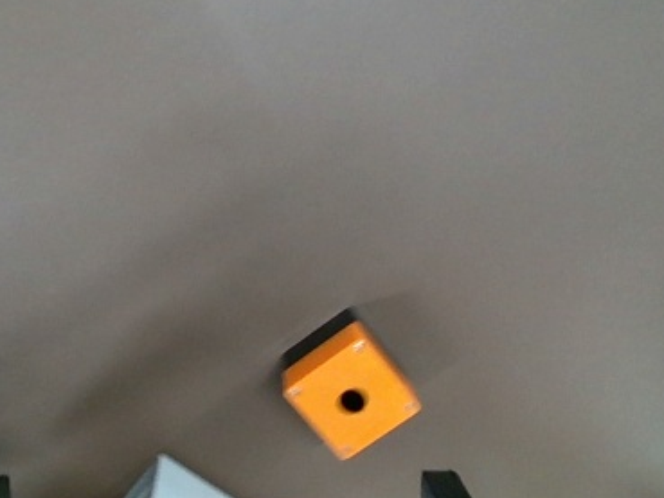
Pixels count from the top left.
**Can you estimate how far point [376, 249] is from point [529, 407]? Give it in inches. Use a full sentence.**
Point [529, 407] and point [376, 249] sit about 7.9 in from each other.

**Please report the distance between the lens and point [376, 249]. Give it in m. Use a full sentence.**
The camera sees point [376, 249] at a depth of 0.565 m.

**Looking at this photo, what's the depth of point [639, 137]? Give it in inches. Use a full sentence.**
The z-distance from the camera to point [639, 137] is 21.9 in.

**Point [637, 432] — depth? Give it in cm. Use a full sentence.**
Relative to the camera, point [637, 432] sits at a depth of 64.3 cm.

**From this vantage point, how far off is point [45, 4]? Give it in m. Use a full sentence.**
The camera is separated from point [45, 4] by 0.482 m.

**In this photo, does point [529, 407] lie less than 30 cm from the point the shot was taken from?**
Nope

